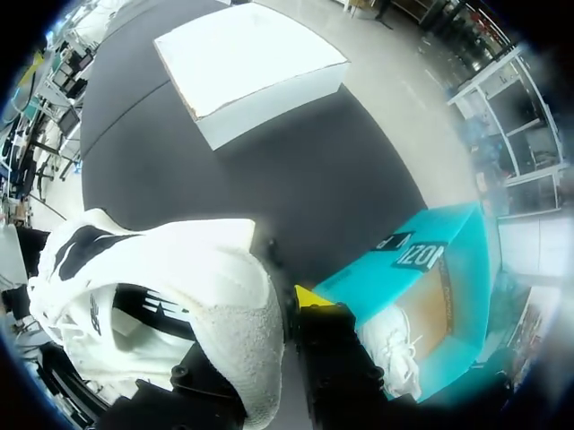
Q: ok so the spot at pixel (414,274) and the spot at pixel (335,263), which one is further away from the camera in this shot
A: The spot at pixel (335,263)
Q: Distance from the spot at pixel (305,138) to the spot at pixel (131,175)? Round it. Write numbers in words.
A: Thirty-six centimetres
Q: which of the spot at pixel (305,138) and the spot at pixel (416,264) does the camera see from farther away
A: The spot at pixel (305,138)
Q: Checking: how far is the spot at pixel (346,138) from my camera right now? Round it. Write numbers in words.
A: Thirty-three centimetres
Q: what depth is the spot at pixel (131,175) at
Round it. Write numbers in words.
A: Thirty centimetres
Q: distance the spot at pixel (414,274) and the spot at pixel (145,164)
Round it. Write numbers in words.
A: Forty-seven centimetres
Q: How much is the distance from the spot at pixel (416,264) to the spot at pixel (335,263)? Round it. Write numbers in words.
A: Fifteen centimetres
Q: Is the spot at pixel (145,164) more distant from the camera than 70 centimetres? (Y/N)
A: N
